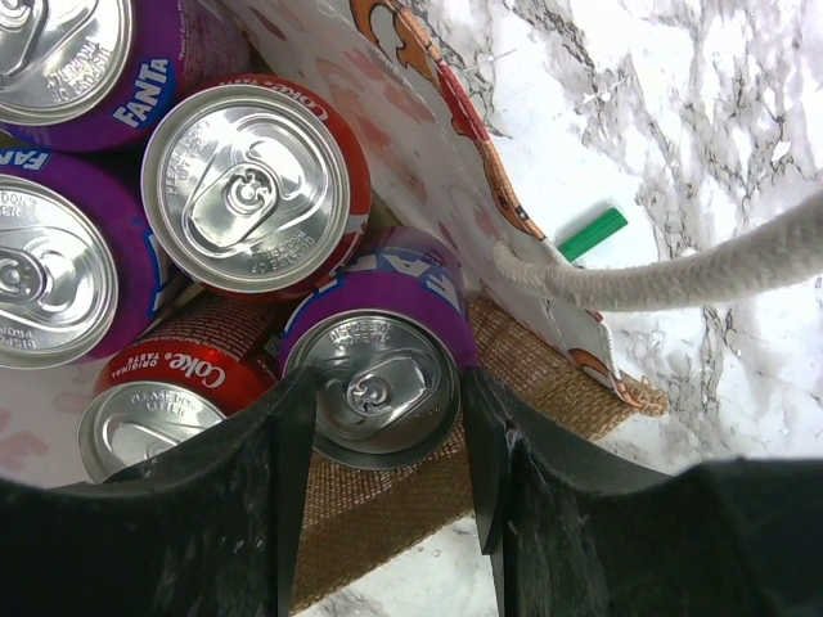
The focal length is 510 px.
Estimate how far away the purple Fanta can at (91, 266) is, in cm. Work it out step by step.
Actual span: about 5.6 cm
Edge pixels: (91, 163), (91, 359)
Span in the image = 359 - 163 = 196 px
Distance from the camera = focal length * actual span / span in the image = 510 * 5.6 / 196 = 14.6 cm
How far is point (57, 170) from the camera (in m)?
0.13
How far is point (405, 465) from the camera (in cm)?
14.7
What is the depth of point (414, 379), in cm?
14.0
